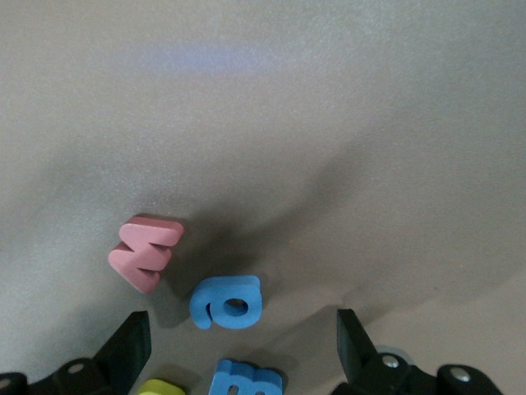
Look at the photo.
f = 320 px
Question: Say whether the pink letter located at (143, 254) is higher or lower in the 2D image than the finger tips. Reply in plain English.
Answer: The pink letter located at (143, 254) is higher in the 2D image.

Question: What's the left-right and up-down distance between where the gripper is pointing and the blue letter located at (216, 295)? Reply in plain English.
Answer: The horizontal and vertical correction to target the blue letter located at (216, 295) is 0.4 inches left and 0.8 inches up.

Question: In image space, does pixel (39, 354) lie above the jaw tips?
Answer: No.

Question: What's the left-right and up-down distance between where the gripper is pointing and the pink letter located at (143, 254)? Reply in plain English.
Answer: The horizontal and vertical correction to target the pink letter located at (143, 254) is 1.6 inches left and 1.5 inches up.

